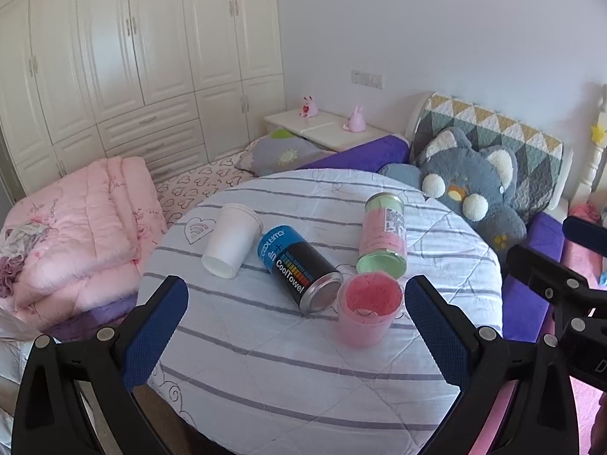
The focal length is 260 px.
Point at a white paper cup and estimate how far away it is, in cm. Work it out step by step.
Location: (239, 226)
Edge pixels: (218, 276), (247, 207)
Apparent size = sqrt((247 - 218)^2 + (276 - 207)^2) = 75 px
Real size ≈ 11.1 cm
Depth = focal length * real size / apparent size = 260 * 11.1 / 75 = 38.5 cm
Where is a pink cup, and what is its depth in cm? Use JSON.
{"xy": [370, 299], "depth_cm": 28.7}
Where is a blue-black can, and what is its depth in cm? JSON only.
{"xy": [313, 282], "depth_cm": 28.1}
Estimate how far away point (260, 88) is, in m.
2.086
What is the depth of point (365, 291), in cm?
28.3
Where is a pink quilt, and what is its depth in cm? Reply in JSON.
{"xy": [102, 214], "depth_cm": 81.9}
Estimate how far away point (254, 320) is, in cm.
30.2
